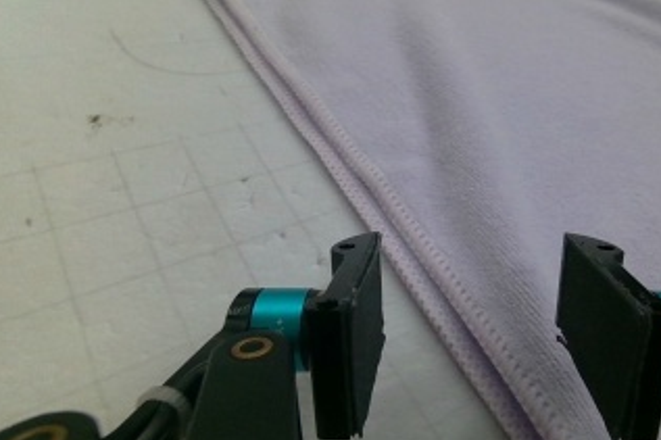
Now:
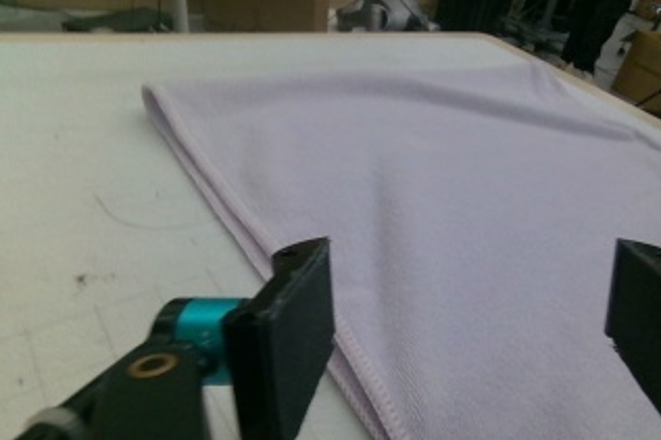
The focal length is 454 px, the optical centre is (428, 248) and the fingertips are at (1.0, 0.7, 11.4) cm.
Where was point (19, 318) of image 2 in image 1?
[26, 154]
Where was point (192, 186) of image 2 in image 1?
[221, 31]
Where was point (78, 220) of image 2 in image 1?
[91, 55]
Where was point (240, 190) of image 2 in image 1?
[276, 36]
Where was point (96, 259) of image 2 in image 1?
[113, 100]
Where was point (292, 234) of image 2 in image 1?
[337, 88]
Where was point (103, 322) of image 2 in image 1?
[120, 168]
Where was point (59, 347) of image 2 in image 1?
[71, 190]
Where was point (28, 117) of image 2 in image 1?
out of view
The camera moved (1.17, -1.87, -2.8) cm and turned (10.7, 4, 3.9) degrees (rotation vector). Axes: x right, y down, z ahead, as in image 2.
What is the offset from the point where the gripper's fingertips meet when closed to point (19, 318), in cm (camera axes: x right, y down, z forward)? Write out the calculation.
In image 1: (26, 154)
Lens distortion: small
Without the rotation = (26, 154) rotated by (-10.7, -4, -3.9) degrees = (-30, 267)
Parallax in y = 267 − 318 = -51 px
Pixels from centre = 267 − 248 = 19 px
Depth = (focal length × move down − pixels from centre × move ahead) ÷ parallax = (454 × (-1.87) − 19 × (-2.8)) ÷ (-51) = (-848.98 − (-53.2)) ÷ (-51) = -795.78 ÷ (-51) = 15.6 cm
Right of the camera = (x − centre x) × depth ÷ focal length = (19 − 428) × 15.6 ÷ 454 = -14.1 cm
Down from the camera = (y − centre y) × depth ÷ focal length = (318 − 248) × 15.6 ÷ 454 = 2.4 cm
Offset = (right, down, depth) − fingertips = (-14.1, 2.4, 15.6) − (1.0, 0.7, 11.4) = (-15.1, 1.7, 4.2) cm
Is that point where the fingertips would close? no
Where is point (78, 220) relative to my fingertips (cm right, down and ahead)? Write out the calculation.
In image 1: (91, 55)
Lens distortion: small
Without the rotation = (91, 55) rotated by (-10.7, -4, -3.9) degrees = (50, 165)
Parallax in y = 165 − 220 = -55 px
Pixels from centre = 165 − 248 = -83 px
Depth = (focal length × move down − pixels from centre × move ahead) ÷ parallax = (454 × (-1.87) − (-83) × (-2.8)) ÷ (-55) = (-848.98 − 232.4) ÷ (-55) = -1081.38 ÷ (-55) = 19.7 cm
Right of the camera ≈ -15.4 cm
Down from the camera ≈ -1.2 cm
Offset = (right, down, depth) − fingertips = (-15.4, -1.2, 19.7) − (1.0, 0.7, 11.4) = (-16.4, -1.9, 8.3) cm
Is that point where the fingertips would close? no
